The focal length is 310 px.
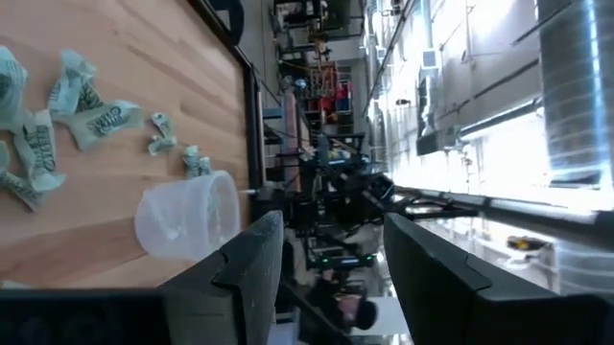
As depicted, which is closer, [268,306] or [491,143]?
[268,306]

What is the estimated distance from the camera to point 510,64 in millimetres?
2958

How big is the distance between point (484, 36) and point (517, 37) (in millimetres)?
527

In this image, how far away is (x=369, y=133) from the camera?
4.697m

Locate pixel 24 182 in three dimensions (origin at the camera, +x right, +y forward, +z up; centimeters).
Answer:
(-18.8, 20.3, -0.5)

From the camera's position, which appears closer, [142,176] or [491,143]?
[142,176]

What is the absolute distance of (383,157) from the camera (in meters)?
4.694

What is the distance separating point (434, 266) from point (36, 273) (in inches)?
10.53

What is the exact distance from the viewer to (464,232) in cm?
305.3

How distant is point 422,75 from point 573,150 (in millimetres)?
2898

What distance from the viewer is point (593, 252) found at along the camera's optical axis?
164.7 centimetres

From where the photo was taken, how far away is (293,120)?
1942mm

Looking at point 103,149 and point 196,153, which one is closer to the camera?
point 103,149

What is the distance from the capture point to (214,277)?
0.207 feet

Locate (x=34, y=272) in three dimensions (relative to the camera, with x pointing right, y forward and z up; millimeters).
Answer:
(-192, 215, -68)

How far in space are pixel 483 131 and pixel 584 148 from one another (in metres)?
1.613

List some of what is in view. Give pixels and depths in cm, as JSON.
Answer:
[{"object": "cup", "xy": [187, 219], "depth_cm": 30.4}]

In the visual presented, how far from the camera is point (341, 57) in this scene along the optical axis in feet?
15.266
